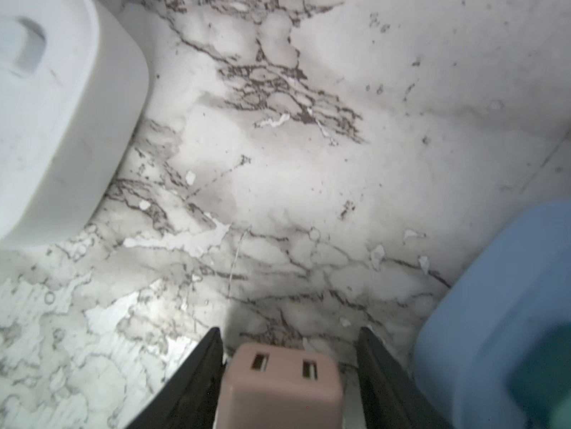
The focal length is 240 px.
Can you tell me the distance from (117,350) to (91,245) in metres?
0.045

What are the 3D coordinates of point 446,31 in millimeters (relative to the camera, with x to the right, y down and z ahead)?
(68, -72, 97)

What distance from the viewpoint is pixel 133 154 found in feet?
0.360

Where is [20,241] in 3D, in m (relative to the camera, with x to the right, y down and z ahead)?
(-0.097, 0.009, 0.090)

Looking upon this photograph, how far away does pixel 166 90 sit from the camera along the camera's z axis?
0.357 feet

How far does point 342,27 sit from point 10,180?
0.135 meters

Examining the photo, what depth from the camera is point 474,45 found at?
0.315ft

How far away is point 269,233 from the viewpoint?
10.3cm

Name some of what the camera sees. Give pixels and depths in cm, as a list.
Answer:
- white cube socket (32, 122): 8.1 cm
- pinkish-brown plug (280, 383): 7.6 cm
- blue block (532, 297): 6.5 cm

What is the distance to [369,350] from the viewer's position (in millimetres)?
83

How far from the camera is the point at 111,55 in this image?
0.086 m

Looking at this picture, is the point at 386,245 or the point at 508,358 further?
the point at 386,245

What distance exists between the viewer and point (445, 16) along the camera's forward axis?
9.7 cm

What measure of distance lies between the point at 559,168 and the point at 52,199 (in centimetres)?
19.3

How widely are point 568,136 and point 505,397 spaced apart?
9.6 cm

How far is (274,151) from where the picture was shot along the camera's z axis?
103 mm

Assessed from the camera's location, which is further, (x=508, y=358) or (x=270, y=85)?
(x=270, y=85)
